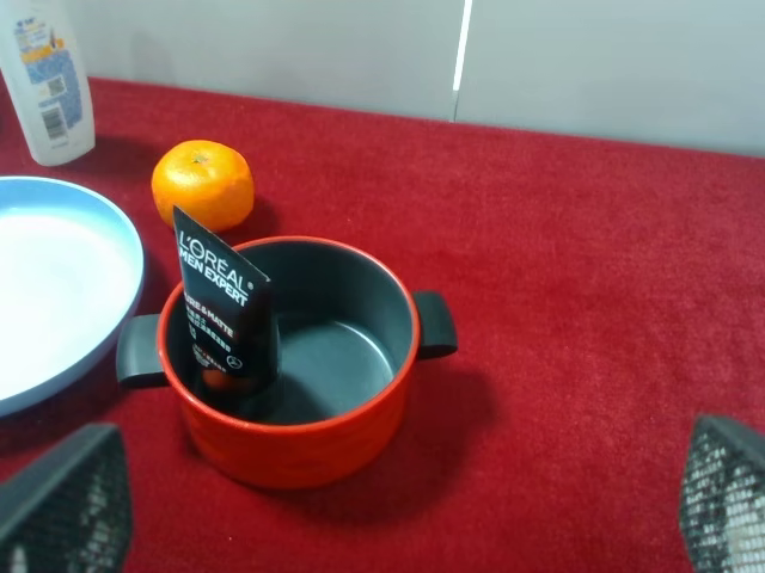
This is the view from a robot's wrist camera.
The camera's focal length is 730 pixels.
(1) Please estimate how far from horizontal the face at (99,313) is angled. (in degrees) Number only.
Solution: 11
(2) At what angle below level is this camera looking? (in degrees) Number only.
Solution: 46
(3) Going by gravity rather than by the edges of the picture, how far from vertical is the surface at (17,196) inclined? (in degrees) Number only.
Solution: 28
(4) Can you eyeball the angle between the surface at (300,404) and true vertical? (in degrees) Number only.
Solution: 88
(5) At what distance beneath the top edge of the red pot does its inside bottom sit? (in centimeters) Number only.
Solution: 6.7
